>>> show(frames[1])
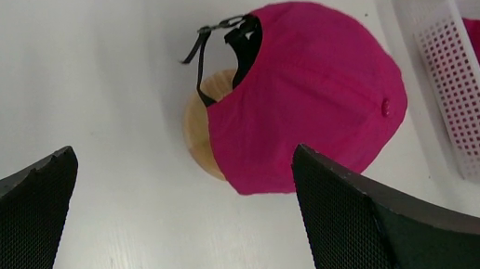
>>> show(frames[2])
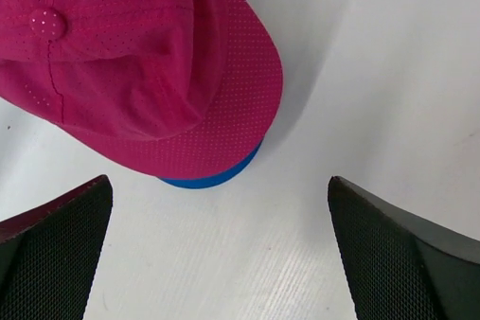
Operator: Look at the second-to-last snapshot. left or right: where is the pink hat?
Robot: right
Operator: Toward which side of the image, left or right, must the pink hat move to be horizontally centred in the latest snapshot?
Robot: right
